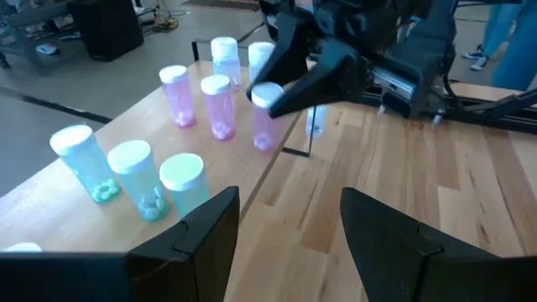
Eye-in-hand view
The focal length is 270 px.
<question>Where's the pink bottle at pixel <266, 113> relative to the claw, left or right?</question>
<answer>left</answer>
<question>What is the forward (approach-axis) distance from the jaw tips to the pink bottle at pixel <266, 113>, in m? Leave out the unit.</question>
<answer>0.126</answer>
